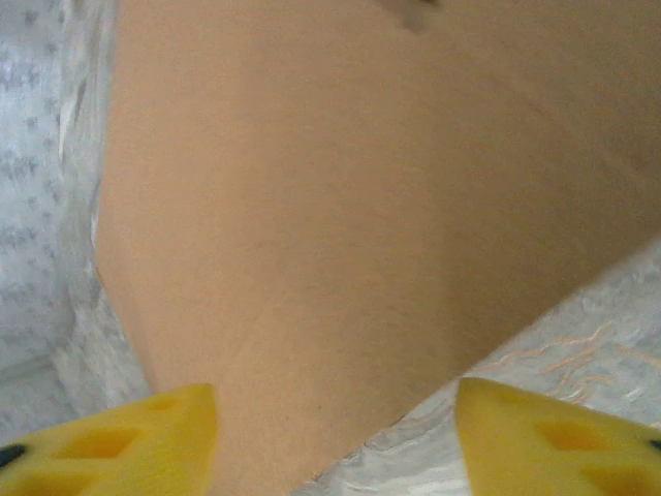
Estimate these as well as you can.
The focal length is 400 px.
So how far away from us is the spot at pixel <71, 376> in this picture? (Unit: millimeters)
632 mm.
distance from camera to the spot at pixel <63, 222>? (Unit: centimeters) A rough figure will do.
50 cm.
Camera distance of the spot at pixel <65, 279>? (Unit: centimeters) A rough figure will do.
54 cm.
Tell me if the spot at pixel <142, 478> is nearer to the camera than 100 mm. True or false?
True.
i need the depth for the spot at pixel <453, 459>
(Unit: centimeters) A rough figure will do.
19 cm.
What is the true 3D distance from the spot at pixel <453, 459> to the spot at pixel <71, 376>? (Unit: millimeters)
654 mm.
